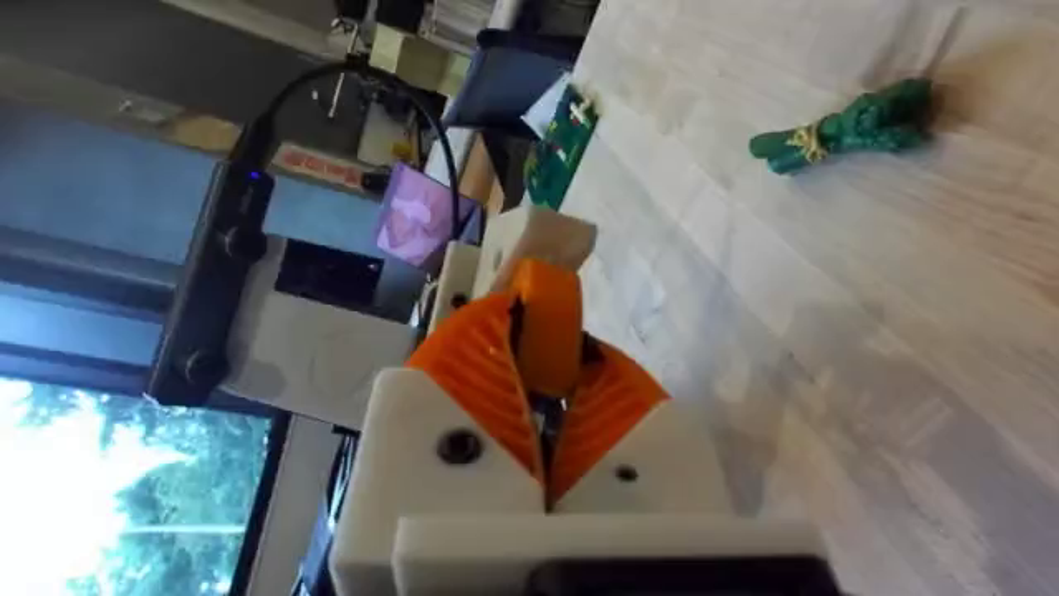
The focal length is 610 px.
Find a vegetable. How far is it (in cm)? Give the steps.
Location: (844, 123)
Edges: (765, 161), (930, 106)
Apparent size = √((930 - 765)² + (161 - 106)²) = 174 px
Physical size ≈ 8.9 cm
Distance = focal length · physical size / apparent size = 610 · 8.9 / 174 = 31.2 cm
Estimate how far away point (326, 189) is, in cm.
309.9
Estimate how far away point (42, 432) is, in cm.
342.6
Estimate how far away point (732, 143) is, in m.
0.437
